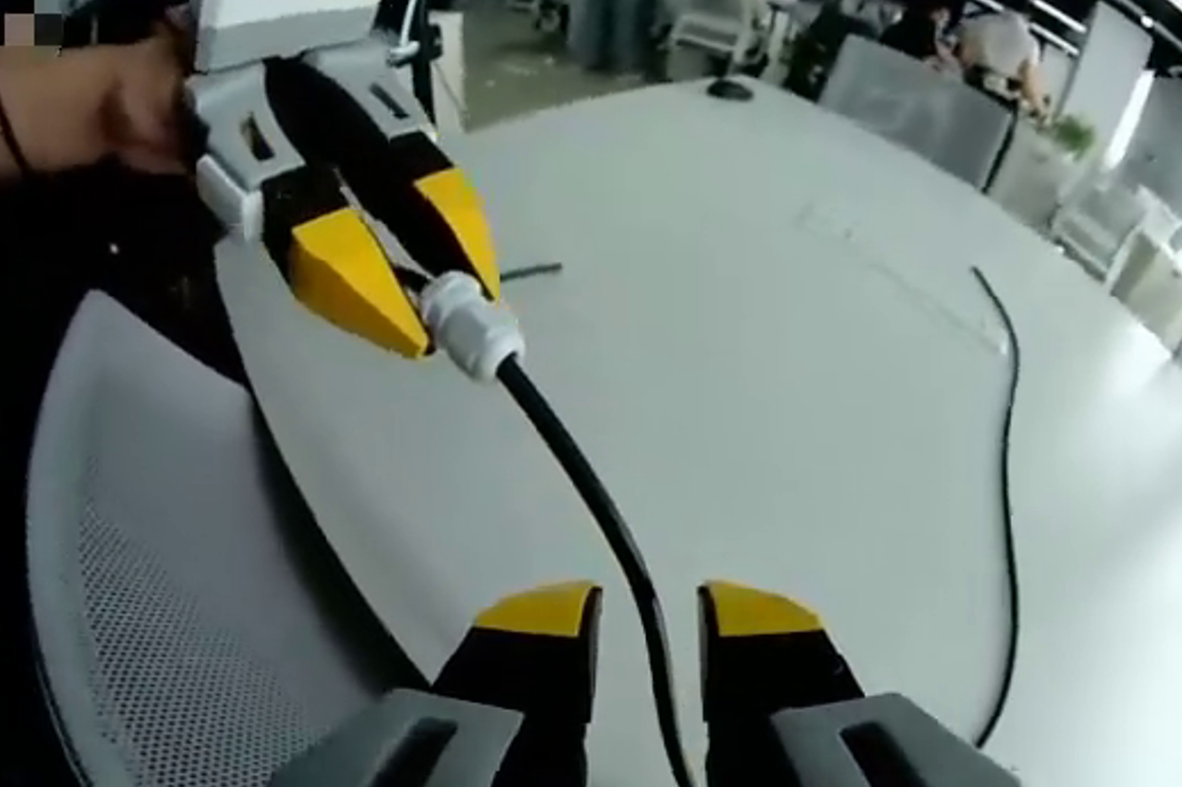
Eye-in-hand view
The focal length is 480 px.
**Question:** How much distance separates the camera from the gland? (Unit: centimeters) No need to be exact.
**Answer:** Approximately 11cm.

